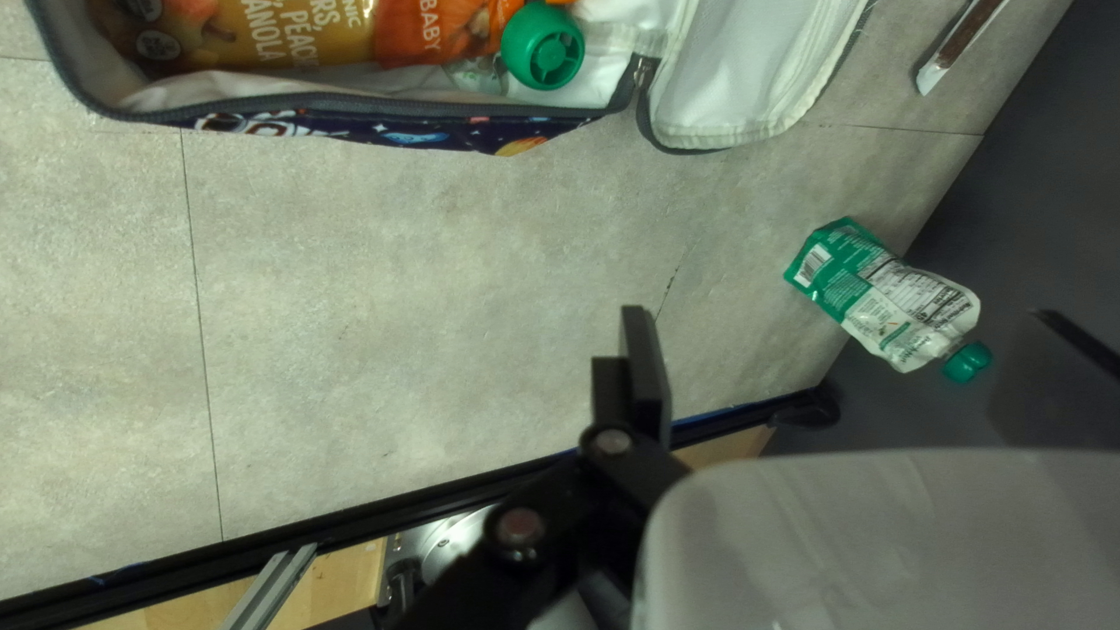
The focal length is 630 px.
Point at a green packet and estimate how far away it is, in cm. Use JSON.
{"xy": [907, 311], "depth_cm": 46.2}
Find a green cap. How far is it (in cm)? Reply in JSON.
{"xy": [542, 38], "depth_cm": 23.9}
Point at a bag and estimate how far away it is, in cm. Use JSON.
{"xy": [725, 62], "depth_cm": 32.0}
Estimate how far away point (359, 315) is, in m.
0.35
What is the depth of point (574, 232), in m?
0.39
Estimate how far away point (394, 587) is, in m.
0.52
